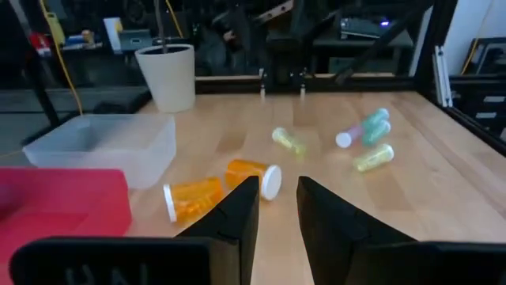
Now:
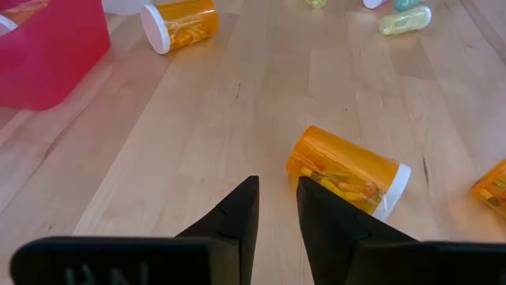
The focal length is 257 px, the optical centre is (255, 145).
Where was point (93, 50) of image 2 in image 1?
[118, 231]
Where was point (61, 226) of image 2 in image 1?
out of view
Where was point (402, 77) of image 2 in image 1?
[383, 211]
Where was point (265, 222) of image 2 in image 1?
out of view
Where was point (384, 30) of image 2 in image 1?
[359, 167]
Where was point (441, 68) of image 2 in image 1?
[415, 196]
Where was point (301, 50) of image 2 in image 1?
[291, 199]
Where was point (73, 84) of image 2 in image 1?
hidden
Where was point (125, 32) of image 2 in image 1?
[144, 204]
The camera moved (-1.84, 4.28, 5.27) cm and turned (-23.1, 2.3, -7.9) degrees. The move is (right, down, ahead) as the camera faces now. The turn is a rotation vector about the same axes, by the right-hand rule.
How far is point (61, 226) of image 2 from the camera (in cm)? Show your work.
Match in image 1: out of view, so can't triangulate
Depth by eye ~ 15.0 cm
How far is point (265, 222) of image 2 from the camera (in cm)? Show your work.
Match in image 1: out of view, so can't triangulate
Depth by eye ~ 16.1 cm
